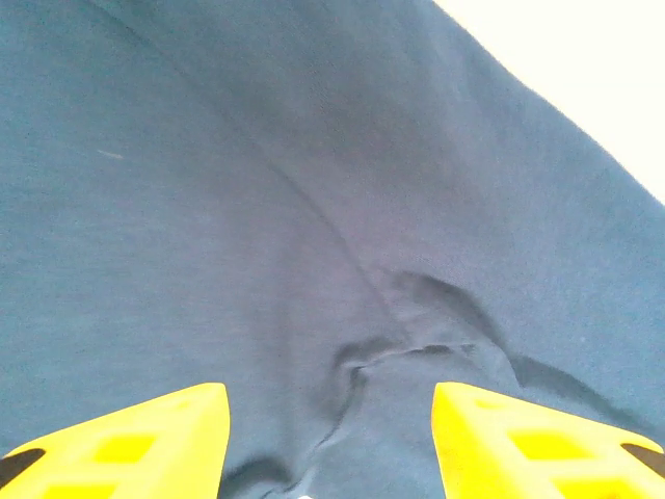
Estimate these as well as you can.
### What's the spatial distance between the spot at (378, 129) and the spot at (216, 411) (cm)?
11.9 centimetres

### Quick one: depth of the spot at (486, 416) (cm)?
7.3 centimetres

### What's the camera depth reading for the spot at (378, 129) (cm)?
16.0 centimetres

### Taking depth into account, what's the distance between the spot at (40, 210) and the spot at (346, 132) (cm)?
11.8 centimetres

